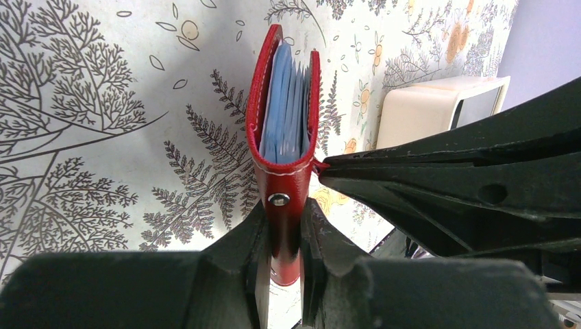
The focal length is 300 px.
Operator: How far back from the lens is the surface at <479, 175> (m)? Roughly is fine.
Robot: The surface at <479, 175> sits about 0.11 m away.
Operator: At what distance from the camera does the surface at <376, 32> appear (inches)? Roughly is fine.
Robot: Close to 9 in.
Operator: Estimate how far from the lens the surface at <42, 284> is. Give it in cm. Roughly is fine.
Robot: Around 3 cm.
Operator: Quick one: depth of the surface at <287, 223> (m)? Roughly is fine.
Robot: The surface at <287, 223> sits about 0.11 m away.
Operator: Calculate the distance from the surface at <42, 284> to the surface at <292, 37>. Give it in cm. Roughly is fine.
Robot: Looks like 15 cm.
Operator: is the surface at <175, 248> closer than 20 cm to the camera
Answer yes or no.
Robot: Yes
